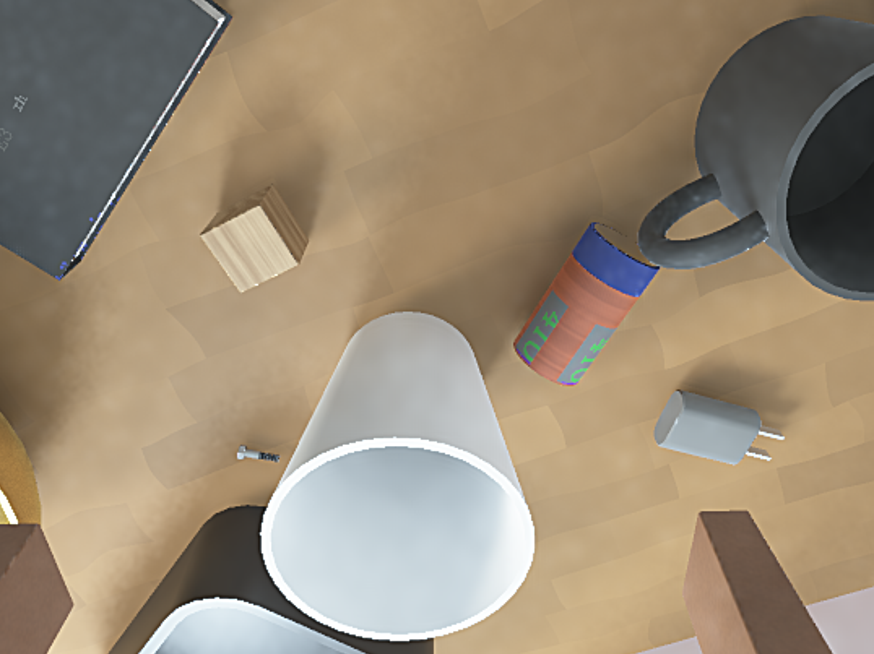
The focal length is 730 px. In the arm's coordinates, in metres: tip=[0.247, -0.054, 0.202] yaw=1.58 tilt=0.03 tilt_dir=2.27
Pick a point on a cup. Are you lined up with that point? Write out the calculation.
Cup: at (400, 505)
Where the gripper would land: (410, 183)
Offset right in the picture ≈ -0.009 m
Offset up in the picture ≈ -0.122 m
Picture right, in the arm's axes = (cos(yaw), sin(yaw)) = (cos(1.58), sin(1.58)) = (-0.009, 1.000)
Picture up, in the arm's axes = (-sin(yaw), cos(yaw)) = (-1.000, -0.009)
Move = offset right × picture right + offset up × picture up = -0.009 × (-0.009, 1.000) + (-0.122) × (-1.000, -0.009) = (0.122, -0.008) m
New position = tip + move = (0.247, -0.054) + (0.122, -0.008) = (0.369, -0.062) m
Length of the move = √(0.122² + (-0.008)²) = 0.122 m
Lined up (within 0.02 m)? 0.122 ≥ 0.02, so no
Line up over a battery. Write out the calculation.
Battery: at (584, 305)
Where the gripper would land: (410, 183)
Offset right in the picture ≈ 0.068 m
Offset up in the picture ≈ -0.042 m
Picture right, in the arm's axes = (cos(yaw), sin(yaw)) = (cos(1.58), sin(1.58)) = (-0.009, 1.000)
Picture up, in the arm's axes = (-sin(yaw), cos(yaw)) = (-1.000, -0.009)
Move = offset right × picture right + offset up × picture up = 0.068 × (-0.009, 1.000) + (-0.042) × (-1.000, -0.009) = (0.041, 0.068) m
New position = tip + move = (0.247, -0.054) + (0.041, 0.068) = (0.288, 0.014) m
Length of the move = √(0.041² + 0.068²) = 0.079 m
Lined up already (within 0.02 m)? 0.079 ≥ 0.02, so no
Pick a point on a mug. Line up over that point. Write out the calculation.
Mug: at (855, 172)
Where the gripper would land: (410, 183)
Offset right in the picture ≈ 0.179 m
Offset up in the picture ≈ 0.000 m
Picture right, in the arm's axes = (cos(yaw), sin(yaw)) = (cos(1.58), sin(1.58)) = (-0.009, 1.000)
Picture up, in the arm's axes = (-sin(yaw), cos(yaw)) = (-1.000, -0.009)
Move = offset right × picture right + offset up × picture up = 0.179 × (-0.009, 1.000) + 0.000 × (-1.000, -0.009) = (-0.002, 0.179) m
New position = tip + move = (0.247, -0.054) + (-0.002, 0.179) = (0.245, 0.125) m
Length of the move = √((-0.002)² + 0.179²) = 0.179 m
Lined up already (within 0.02 m)? 0.179 ≥ 0.02, so no
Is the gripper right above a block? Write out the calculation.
Block: at (255, 239)
Where the gripper would land: (410, 183)
Offset right in the picture ≈ -0.058 m
Offset up in the picture ≈ -0.011 m
Picture right, in the arm's axes = (cos(yaw), sin(yaw)) = (cos(1.58), sin(1.58)) = (-0.009, 1.000)
Picture up, in the arm's axes = (-sin(yaw), cos(yaw)) = (-1.000, -0.009)
Move = offset right × picture right + offset up × picture up = -0.058 × (-0.009, 1.000) + (-0.011) × (-1.000, -0.009) = (0.012, -0.058) m
New position = tip + move = (0.247, -0.054) + (0.012, -0.058) = (0.259, -0.112) m
Length of the move = √(0.012² + (-0.058)²) = 0.059 m
Lined up (within 0.02 m)? 0.059 ≥ 0.02, so no
